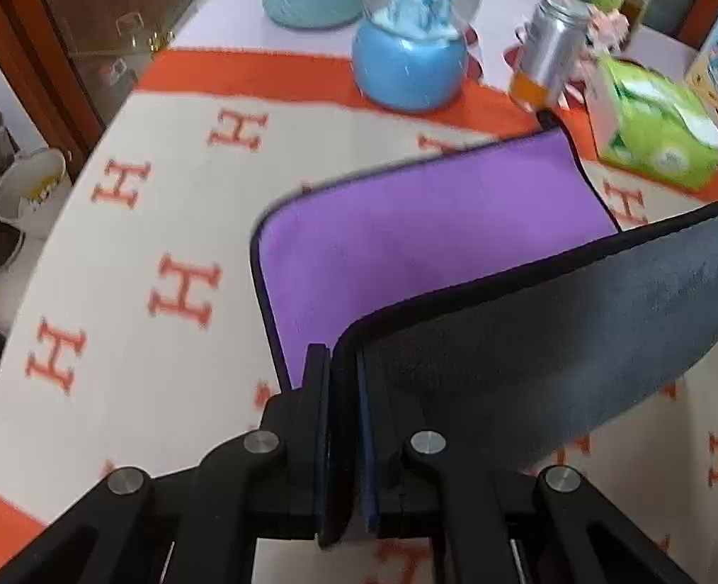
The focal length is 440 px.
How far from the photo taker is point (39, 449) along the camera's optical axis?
22.3 cm

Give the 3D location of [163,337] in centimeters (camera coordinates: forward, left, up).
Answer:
(26.4, 12.7, -3.2)

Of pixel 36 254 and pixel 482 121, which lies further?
pixel 36 254

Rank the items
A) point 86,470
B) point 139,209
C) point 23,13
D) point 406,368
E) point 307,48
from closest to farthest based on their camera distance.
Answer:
point 406,368 < point 86,470 < point 139,209 < point 307,48 < point 23,13

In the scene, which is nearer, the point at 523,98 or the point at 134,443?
the point at 134,443

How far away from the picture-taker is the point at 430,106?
13.53 inches

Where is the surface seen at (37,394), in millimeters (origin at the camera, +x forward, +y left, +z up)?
(238, 221, -78)

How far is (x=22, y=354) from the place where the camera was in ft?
0.811

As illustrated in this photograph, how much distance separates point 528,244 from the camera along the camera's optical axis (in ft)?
0.991

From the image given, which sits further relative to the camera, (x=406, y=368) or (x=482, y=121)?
(x=482, y=121)

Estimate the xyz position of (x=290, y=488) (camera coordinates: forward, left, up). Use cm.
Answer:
(7.3, 1.2, -3.6)

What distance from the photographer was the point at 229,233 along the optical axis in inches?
11.69

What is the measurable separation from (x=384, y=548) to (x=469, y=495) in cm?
19.4

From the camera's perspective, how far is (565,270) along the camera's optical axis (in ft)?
0.478

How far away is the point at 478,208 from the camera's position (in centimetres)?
31.1

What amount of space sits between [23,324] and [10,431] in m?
0.082

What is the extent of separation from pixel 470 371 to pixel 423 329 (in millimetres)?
25

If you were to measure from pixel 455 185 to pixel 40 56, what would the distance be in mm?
1078

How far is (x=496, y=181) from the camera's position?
1.060 ft

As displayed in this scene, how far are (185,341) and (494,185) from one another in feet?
0.827

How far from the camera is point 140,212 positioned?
0.984 feet

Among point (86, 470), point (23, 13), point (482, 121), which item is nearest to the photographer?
point (86, 470)

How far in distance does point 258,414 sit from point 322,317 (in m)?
0.072
